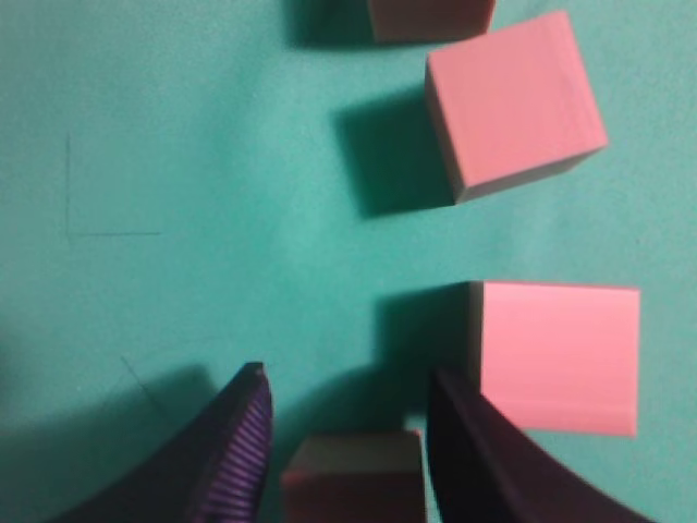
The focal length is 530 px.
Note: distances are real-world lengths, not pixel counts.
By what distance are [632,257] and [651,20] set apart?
61mm

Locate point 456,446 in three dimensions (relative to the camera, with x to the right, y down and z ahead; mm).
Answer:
(18, 35, 93)

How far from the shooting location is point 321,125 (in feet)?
0.477

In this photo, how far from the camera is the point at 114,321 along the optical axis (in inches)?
5.90

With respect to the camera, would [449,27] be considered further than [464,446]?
Yes

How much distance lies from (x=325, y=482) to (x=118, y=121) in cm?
11.2

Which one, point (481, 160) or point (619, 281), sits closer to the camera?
point (481, 160)

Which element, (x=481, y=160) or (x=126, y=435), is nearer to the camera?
(x=481, y=160)

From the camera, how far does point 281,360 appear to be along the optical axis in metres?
0.144

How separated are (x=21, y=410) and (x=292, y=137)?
0.354 feet

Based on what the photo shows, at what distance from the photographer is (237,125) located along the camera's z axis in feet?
0.486

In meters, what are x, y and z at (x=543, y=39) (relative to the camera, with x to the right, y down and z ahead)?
(0.041, -0.043, 0.115)

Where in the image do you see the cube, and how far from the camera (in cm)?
(355, 473), 10.6 cm

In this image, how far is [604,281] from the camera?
136 mm

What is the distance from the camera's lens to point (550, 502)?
0.226 feet

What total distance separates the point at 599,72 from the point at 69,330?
159mm

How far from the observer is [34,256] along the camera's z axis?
6.06 inches

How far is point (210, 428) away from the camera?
0.284ft
